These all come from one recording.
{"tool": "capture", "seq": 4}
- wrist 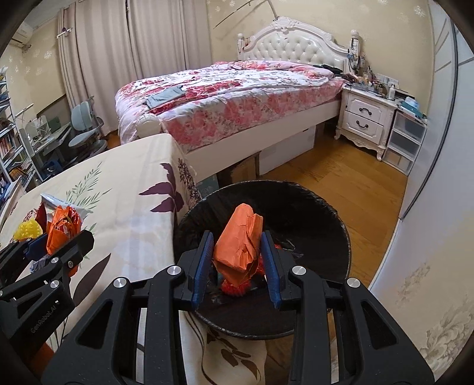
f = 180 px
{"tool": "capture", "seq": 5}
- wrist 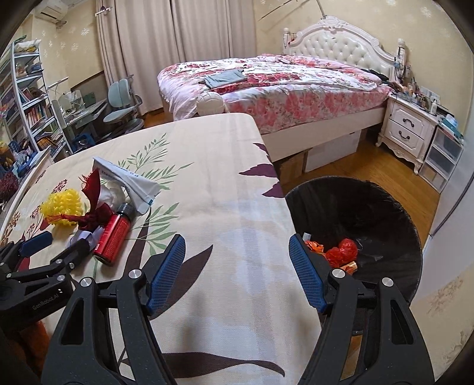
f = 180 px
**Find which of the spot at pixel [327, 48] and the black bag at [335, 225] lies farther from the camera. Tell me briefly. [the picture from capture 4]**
The spot at pixel [327, 48], by depth.

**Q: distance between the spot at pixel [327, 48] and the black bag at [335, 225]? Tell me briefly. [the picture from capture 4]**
It comes to 211.2 centimeters.

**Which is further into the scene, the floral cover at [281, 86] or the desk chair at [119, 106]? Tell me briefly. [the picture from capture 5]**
Probably the desk chair.

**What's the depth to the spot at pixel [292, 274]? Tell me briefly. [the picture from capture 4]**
It's roughly 7.4 centimeters from the lens.

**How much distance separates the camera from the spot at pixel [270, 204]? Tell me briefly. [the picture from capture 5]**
Maybe 19.1 centimeters.

